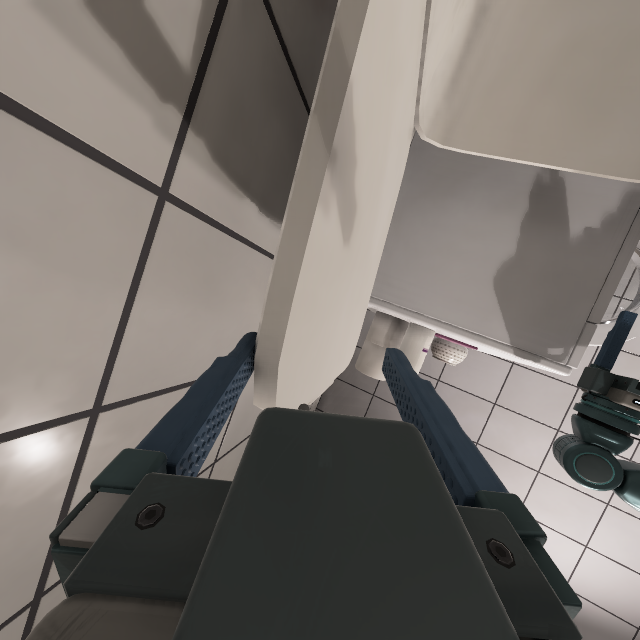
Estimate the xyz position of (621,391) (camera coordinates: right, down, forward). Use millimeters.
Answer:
(427, 101, 355)

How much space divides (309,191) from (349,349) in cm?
27.1

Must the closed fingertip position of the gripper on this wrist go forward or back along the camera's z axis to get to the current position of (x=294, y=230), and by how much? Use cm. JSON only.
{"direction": "back", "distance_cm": 4.2}

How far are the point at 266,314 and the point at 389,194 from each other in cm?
29.2

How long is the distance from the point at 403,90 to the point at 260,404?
1.026ft

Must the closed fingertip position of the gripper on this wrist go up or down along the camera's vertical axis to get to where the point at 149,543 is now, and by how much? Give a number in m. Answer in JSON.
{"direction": "down", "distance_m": 0.018}

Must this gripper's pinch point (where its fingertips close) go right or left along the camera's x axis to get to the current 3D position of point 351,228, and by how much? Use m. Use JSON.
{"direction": "right", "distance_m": 0.023}

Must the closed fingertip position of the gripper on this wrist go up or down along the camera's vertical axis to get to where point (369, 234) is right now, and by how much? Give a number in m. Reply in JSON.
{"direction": "up", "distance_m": 0.115}

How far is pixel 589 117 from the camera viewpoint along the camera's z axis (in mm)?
350

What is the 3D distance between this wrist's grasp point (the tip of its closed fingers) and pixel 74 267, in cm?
18.0

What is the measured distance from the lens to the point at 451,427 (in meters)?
0.097

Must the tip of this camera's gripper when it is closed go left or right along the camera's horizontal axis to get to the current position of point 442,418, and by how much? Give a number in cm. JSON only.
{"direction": "right", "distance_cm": 4.7}

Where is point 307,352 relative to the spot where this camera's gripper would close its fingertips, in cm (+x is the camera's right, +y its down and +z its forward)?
(-1.1, 0.1, 0.6)

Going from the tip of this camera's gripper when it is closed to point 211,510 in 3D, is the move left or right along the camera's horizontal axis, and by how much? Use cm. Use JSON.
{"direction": "left", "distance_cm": 2.4}

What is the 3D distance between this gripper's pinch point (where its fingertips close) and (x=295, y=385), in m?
0.029

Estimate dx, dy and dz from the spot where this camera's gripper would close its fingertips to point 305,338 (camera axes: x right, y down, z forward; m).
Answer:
(-0.011, -0.009, -0.007)

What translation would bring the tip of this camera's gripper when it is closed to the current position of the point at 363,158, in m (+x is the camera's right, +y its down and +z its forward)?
(0.029, -0.135, 0.010)

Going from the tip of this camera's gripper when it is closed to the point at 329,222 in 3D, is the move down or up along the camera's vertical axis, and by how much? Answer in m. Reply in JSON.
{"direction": "up", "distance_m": 0.078}

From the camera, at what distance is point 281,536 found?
2.8cm

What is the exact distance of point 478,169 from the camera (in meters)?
0.545
